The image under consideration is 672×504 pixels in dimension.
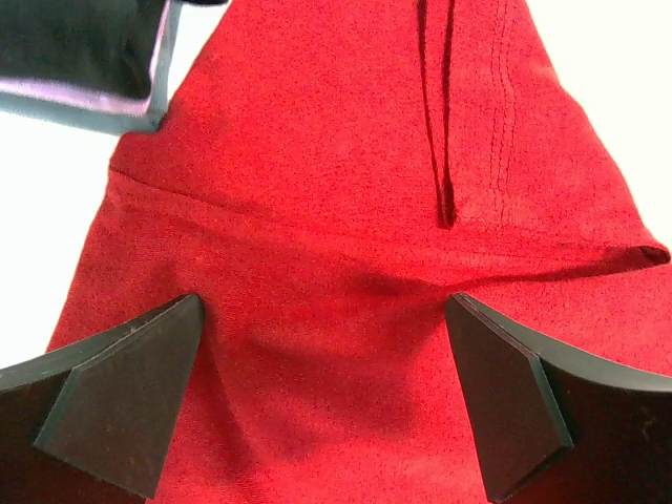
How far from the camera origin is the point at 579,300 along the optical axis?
0.591 ft

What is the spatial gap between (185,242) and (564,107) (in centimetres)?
16.8

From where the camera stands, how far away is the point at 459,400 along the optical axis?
6.64 inches

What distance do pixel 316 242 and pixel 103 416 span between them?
92 millimetres

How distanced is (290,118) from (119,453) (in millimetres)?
128

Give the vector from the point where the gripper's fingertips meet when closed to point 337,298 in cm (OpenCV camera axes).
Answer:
(0.5, 0.0, 1.5)

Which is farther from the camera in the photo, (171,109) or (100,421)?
(171,109)

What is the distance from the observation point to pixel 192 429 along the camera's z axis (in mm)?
161

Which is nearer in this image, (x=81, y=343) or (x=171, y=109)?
(x=81, y=343)

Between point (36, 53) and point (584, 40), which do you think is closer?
point (36, 53)

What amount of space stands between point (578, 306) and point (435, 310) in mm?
66

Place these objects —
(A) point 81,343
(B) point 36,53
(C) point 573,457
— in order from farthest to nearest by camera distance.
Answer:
(B) point 36,53, (A) point 81,343, (C) point 573,457

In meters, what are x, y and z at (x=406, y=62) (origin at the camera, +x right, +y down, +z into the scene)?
(0.028, -0.080, 0.167)

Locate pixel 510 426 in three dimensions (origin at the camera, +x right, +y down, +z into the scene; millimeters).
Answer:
(40, 40, 95)

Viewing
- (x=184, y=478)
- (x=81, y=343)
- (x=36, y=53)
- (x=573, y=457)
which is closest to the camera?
(x=573, y=457)

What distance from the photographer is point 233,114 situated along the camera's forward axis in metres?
0.161

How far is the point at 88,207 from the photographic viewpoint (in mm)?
149

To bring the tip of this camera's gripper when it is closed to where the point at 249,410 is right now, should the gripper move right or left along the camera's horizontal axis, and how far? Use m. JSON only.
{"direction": "left", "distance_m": 0.030}

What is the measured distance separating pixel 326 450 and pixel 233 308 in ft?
0.225

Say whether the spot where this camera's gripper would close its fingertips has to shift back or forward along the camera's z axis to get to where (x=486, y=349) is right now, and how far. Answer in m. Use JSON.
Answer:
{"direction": "back", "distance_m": 0.040}

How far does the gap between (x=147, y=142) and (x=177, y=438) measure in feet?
0.378

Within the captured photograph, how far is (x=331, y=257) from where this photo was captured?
160 mm

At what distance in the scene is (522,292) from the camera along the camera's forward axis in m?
0.176

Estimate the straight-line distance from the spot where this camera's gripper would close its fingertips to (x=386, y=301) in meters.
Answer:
0.031

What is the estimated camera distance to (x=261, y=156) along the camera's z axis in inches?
6.37

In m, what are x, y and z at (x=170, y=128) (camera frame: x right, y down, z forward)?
(-0.065, -0.050, 0.158)

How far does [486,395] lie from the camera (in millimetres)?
111
